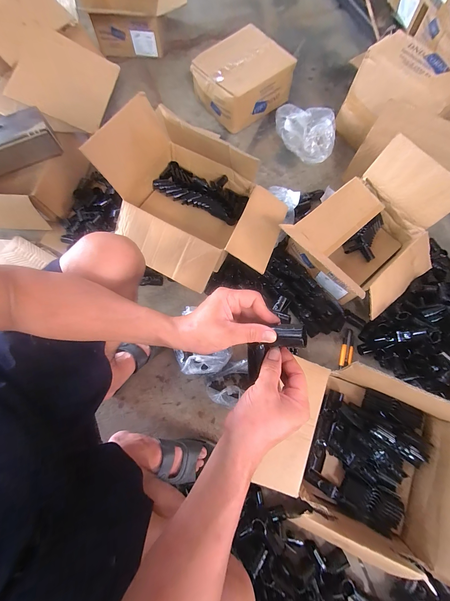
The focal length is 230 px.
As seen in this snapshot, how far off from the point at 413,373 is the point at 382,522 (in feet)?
1.28

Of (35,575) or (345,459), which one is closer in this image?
(35,575)

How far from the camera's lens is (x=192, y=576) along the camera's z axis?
22.3cm

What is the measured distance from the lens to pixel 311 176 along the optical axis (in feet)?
3.11

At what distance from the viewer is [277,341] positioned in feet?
1.02

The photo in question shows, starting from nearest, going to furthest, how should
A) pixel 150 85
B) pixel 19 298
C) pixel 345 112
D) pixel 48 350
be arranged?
pixel 19 298, pixel 48 350, pixel 345 112, pixel 150 85

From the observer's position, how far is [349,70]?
1.10m

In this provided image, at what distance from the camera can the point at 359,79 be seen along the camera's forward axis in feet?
2.76

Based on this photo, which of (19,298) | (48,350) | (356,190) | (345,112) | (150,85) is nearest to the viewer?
(19,298)

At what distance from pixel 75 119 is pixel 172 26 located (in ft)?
2.18

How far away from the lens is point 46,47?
0.83m

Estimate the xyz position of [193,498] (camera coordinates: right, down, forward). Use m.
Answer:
(-0.036, 0.220, 0.262)

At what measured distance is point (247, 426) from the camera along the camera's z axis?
255mm

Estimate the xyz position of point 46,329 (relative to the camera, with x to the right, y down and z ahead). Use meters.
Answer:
(-0.247, 0.040, 0.323)

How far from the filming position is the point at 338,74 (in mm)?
1106

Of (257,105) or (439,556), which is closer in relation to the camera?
(439,556)

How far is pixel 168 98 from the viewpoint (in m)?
1.09

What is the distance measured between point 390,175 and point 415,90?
0.908 ft

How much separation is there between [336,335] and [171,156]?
80.2 centimetres

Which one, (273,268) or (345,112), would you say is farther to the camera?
(345,112)

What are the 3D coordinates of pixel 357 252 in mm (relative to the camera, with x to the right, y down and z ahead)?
(452, -164, 800)

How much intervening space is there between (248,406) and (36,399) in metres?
0.38

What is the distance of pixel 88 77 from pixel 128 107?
1.735 ft
